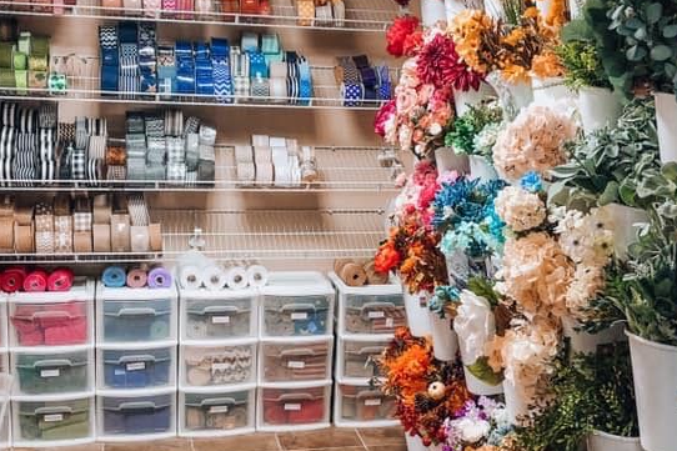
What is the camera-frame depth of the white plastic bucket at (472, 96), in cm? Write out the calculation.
Edge pixels: (454, 105), (492, 86)
Real span across the view ≈ 13.8 cm
Span in the image = √((492 - 454)² + (105 - 86)²) = 42 px
Focal length ≈ 920 px
Distance = focal length × real span / span in the image = 920 × 13.8 / 42 = 302.3 cm
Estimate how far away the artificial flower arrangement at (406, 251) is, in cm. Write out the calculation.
Edge pixels: (412, 209), (412, 292)
Real span across the view ≈ 28.9 cm
Span in the image = 292 - 209 = 83 px
Distance = focal length × real span / span in the image = 920 × 28.9 / 83 = 320.3 cm
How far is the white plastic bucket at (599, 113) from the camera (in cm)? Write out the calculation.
Edge pixels: (589, 86), (589, 134)
Real span across the view ≈ 11.3 cm
Span in the image = 134 - 86 = 48 px
Distance = focal length × real span / span in the image = 920 × 11.3 / 48 = 216.6 cm
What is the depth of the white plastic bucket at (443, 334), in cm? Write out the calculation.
Edge pixels: (436, 312), (445, 362)
Real span across the view ≈ 18.1 cm
Span in the image = √((445 - 436)² + (362 - 312)²) = 51 px
Distance = focal length × real span / span in the image = 920 × 18.1 / 51 = 326.5 cm
